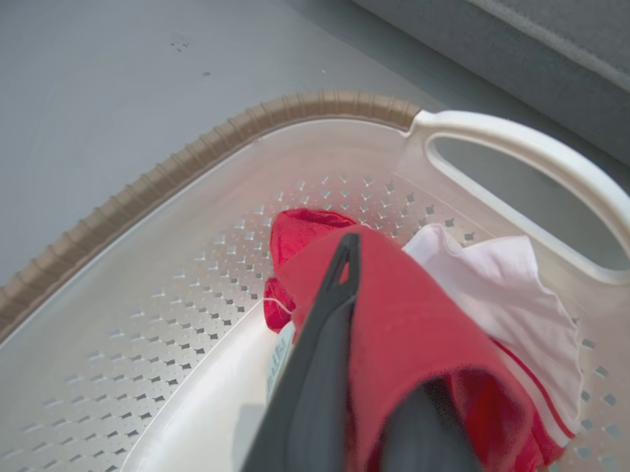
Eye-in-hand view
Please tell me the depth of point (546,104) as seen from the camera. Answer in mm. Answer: Around 242 millimeters.
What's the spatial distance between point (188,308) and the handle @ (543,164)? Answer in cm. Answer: Straight line: 18.4 centimeters.
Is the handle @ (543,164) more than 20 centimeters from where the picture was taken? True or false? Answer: false
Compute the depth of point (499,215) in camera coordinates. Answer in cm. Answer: The camera is 13.8 centimeters from point (499,215).
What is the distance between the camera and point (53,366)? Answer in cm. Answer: Depth: 13.9 centimeters.
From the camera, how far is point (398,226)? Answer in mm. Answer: Approximately 194 millimeters.
